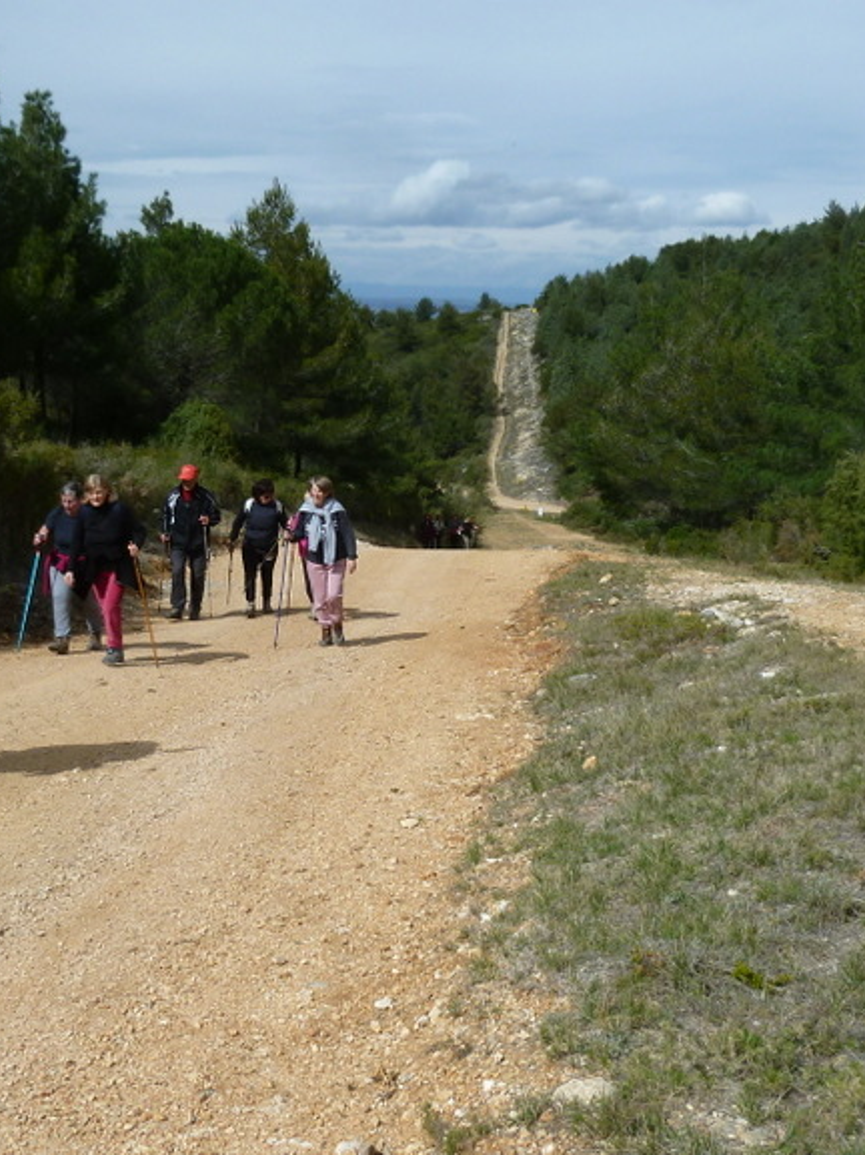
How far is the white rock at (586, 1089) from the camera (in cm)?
425.8
